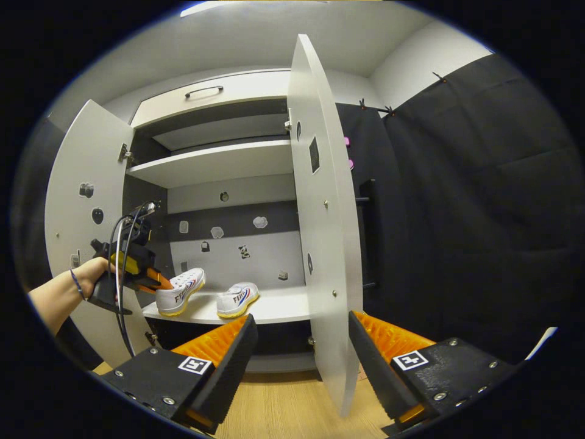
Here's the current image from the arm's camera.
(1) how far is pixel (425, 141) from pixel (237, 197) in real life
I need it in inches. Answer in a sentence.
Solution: The straight-line distance between pixel (237, 197) and pixel (425, 141) is 39 inches.
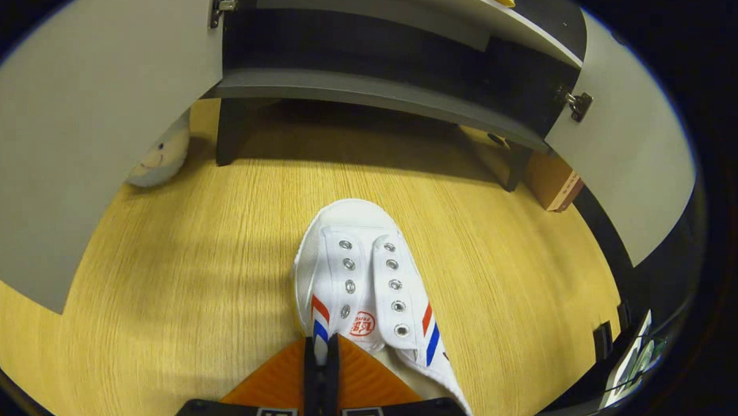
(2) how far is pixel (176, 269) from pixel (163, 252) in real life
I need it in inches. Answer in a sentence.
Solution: The straight-line distance between pixel (163, 252) and pixel (176, 269) is 1 inch.
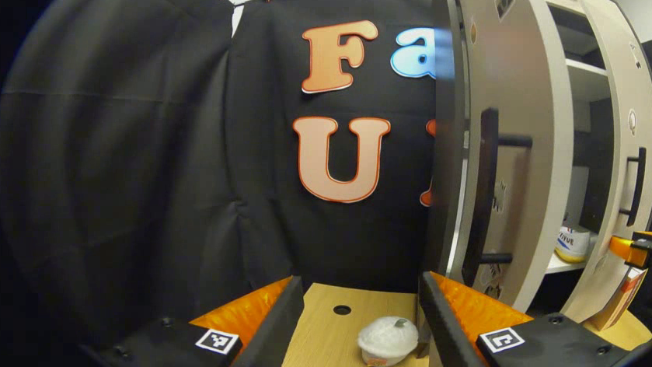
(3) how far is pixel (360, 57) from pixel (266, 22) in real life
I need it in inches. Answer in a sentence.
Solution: The straight-line distance between pixel (266, 22) and pixel (360, 57) is 18 inches.
